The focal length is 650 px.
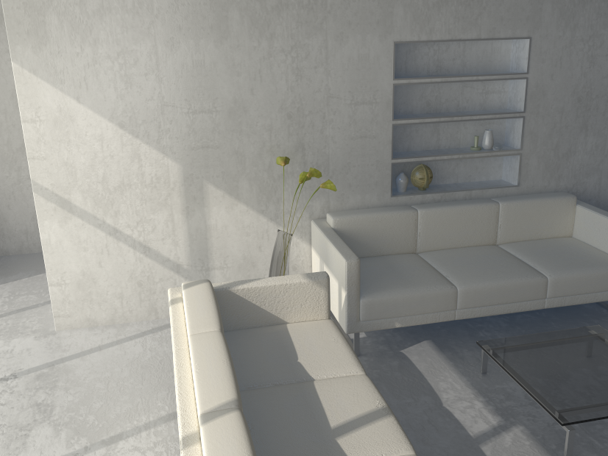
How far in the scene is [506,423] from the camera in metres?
3.03

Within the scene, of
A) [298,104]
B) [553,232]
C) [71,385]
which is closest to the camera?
[71,385]

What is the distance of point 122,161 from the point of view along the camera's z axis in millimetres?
3881

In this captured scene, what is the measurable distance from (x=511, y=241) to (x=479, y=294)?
82cm

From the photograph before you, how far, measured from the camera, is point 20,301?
15.0 feet

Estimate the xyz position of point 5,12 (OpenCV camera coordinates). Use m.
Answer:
(-1.60, -1.15, 3.53)

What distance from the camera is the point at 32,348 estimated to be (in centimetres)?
388

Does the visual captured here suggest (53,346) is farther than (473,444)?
Yes

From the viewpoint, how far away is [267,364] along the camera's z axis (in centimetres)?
286

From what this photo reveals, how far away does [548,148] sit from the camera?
4.49 m

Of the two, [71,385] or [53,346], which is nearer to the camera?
[71,385]

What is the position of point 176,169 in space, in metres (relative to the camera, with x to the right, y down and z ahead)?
(-0.77, -0.35, 3.96)

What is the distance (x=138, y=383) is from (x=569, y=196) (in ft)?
9.82

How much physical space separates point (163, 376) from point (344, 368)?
3.89ft

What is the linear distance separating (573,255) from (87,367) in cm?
298

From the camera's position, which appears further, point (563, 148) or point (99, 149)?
point (563, 148)

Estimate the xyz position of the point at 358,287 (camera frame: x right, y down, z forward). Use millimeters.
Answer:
(294, 322, 3541)

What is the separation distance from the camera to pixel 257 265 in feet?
14.0

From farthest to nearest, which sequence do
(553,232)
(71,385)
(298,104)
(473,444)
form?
(553,232) > (298,104) > (71,385) > (473,444)

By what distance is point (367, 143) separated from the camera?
4187 mm

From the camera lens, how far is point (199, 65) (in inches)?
150

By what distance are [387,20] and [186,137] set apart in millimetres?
1405

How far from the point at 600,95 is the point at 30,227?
451 cm
